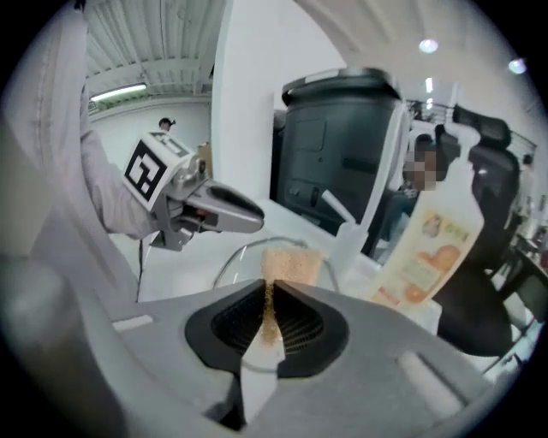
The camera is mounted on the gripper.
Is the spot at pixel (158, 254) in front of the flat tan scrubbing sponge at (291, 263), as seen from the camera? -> No.
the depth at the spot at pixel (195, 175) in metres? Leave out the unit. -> 0.155
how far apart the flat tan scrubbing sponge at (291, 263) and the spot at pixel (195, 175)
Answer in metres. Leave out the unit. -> 0.162
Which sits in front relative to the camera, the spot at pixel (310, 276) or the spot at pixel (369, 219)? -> spot at pixel (310, 276)
